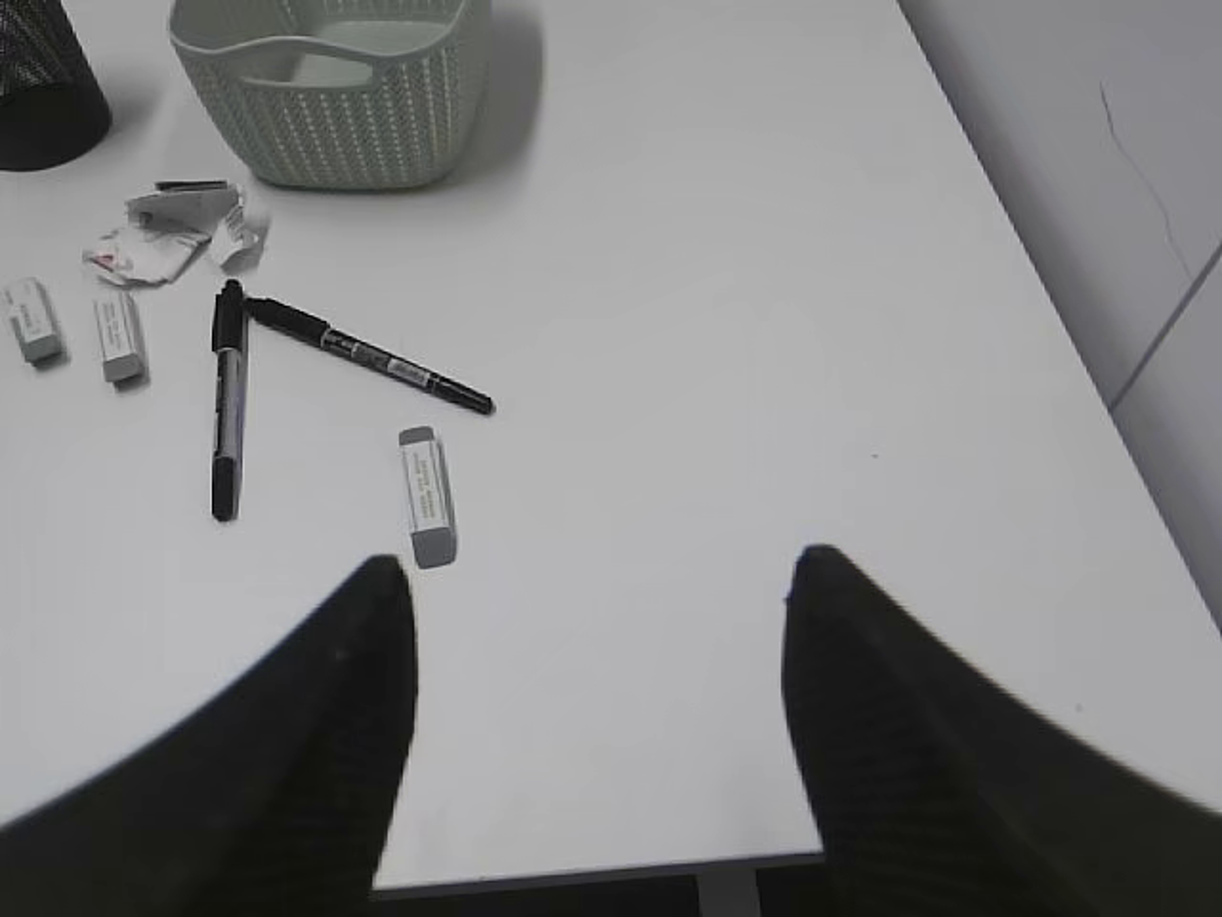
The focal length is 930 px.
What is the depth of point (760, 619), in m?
0.368
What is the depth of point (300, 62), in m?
0.587
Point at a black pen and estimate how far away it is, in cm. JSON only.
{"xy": [302, 325], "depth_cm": 45.5}
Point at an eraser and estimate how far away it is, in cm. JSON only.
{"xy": [27, 304], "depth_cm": 45.9}
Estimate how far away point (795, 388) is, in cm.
44.0
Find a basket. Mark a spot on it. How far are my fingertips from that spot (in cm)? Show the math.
Where the fingertips would meet: pixel (605, 620), depth ≈ 12.1 cm
Basket: pixel (329, 94), depth ≈ 46.3 cm
Ahead = object depth - fingertip depth = 46.3 - 12.1 = 34.2 cm
Right of the fingertips ≈ -13.9 cm
Down from the fingertips ≈ -18.7 cm
Straight-line distance = √(ahead² + right² + down²) = √(34.2² + (-13.9)² + (-18.7)²) = 41.4 cm
